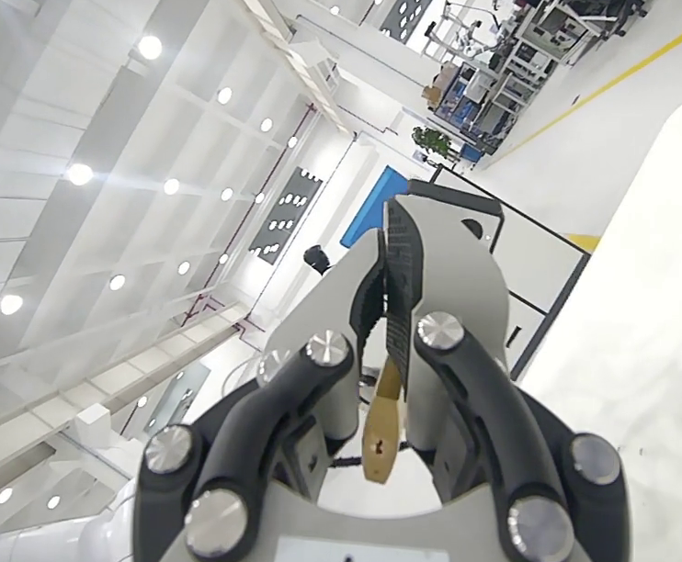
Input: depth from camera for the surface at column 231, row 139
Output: roughly 5443 mm
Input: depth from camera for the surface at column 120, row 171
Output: roughly 4199 mm
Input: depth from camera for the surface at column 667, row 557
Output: roughly 238 mm
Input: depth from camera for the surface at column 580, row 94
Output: roughly 4086 mm
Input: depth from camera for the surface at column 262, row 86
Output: roughly 5534 mm
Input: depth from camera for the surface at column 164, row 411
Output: roughly 6658 mm
